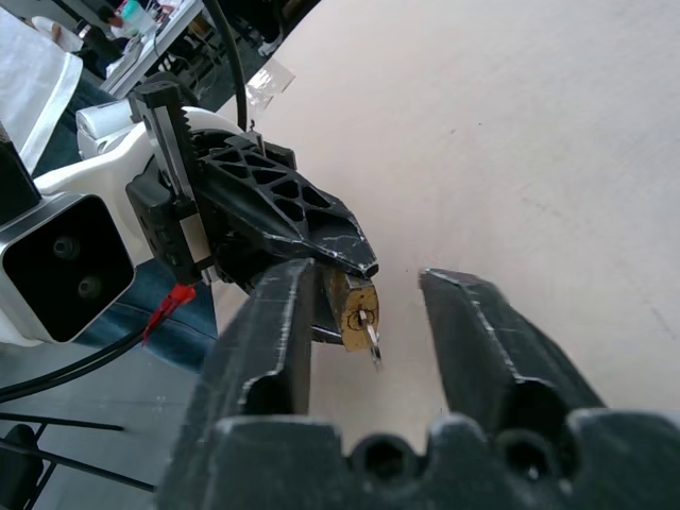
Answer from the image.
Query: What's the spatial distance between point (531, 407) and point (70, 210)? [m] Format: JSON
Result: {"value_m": 0.137}
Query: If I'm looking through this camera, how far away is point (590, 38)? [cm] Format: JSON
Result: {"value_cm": 24.2}
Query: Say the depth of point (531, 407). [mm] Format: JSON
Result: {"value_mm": 67}
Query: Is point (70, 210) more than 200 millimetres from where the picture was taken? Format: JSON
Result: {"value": false}
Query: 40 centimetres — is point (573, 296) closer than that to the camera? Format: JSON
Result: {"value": true}
